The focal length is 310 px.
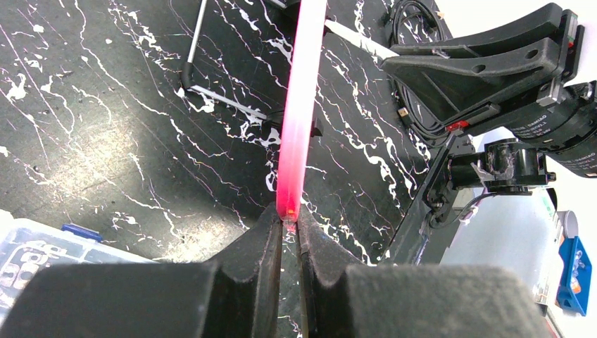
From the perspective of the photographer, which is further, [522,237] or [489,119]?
[522,237]

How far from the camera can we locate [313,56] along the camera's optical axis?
0.108 m

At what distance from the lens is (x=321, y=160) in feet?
1.298

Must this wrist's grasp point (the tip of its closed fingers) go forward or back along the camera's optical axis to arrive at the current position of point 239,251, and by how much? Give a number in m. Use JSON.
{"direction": "back", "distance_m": 0.063}

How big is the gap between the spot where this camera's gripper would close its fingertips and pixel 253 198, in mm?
192

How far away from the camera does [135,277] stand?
0.033m

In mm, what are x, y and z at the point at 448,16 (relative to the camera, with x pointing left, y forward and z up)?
(-325, 627, 324)

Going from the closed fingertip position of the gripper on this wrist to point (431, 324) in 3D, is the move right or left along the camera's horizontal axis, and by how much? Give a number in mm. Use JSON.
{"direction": "right", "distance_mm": 16}

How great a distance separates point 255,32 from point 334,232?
265mm

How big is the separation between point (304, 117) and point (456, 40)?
0.695 ft

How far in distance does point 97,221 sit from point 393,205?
38.7cm

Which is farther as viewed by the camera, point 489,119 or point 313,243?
point 489,119

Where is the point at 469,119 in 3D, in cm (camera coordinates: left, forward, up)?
(-15.3, 26.3, 4.6)

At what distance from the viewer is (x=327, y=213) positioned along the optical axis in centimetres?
39.3

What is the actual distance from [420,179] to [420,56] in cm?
30.0

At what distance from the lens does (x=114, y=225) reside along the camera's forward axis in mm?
259

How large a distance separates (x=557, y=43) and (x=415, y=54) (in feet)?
0.320

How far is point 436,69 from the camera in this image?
24.9 cm

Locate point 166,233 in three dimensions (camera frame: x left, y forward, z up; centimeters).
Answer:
(11.8, 28.2, -5.7)

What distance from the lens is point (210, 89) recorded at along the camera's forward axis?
0.320 m

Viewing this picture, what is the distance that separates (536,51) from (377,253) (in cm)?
31.2

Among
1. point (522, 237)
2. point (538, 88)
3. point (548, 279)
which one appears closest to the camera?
point (538, 88)

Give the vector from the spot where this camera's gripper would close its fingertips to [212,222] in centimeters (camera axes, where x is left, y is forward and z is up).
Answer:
(7.9, 15.9, -3.4)

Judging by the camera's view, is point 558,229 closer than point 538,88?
No

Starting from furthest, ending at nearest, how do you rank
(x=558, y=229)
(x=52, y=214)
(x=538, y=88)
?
(x=558, y=229)
(x=52, y=214)
(x=538, y=88)

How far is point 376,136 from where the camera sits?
0.462m

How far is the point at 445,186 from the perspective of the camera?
546 millimetres
